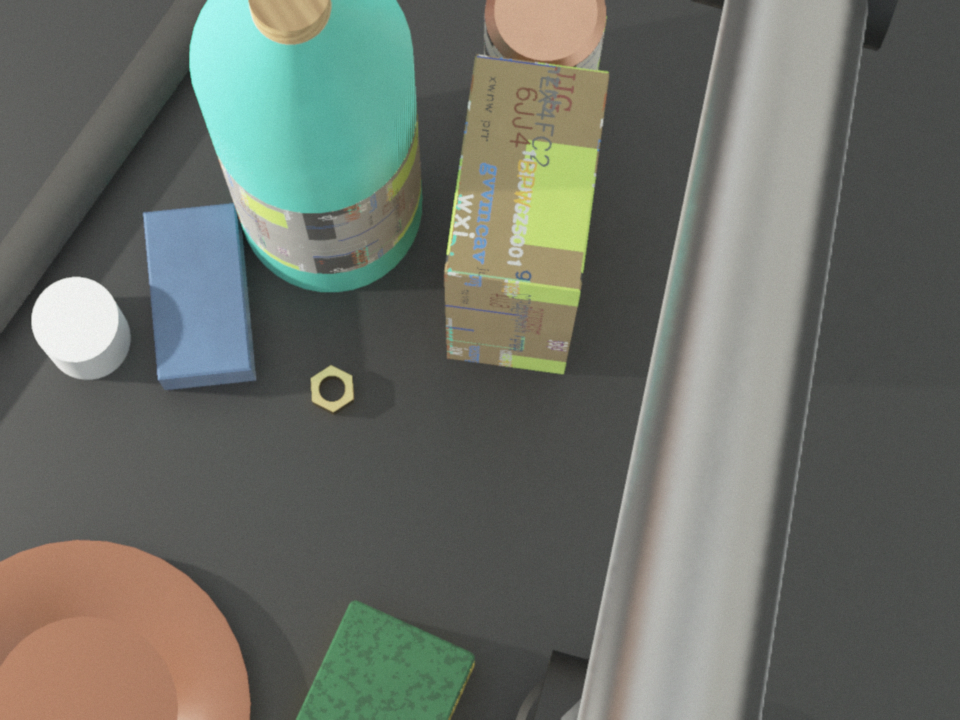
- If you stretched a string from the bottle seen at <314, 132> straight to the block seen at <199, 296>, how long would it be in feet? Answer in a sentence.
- The distance is about 0.8 feet.
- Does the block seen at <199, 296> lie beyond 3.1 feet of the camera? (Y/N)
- Y
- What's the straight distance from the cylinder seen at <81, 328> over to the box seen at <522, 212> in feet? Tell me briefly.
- Around 0.8 feet.
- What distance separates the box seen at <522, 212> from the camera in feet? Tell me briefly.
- About 3.5 feet from the camera.
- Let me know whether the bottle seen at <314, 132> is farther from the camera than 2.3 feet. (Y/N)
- Y
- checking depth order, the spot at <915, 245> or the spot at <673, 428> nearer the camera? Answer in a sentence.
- The spot at <673, 428> is nearer the lens.
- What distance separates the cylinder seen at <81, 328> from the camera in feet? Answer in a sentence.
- It's 3.9 feet away.
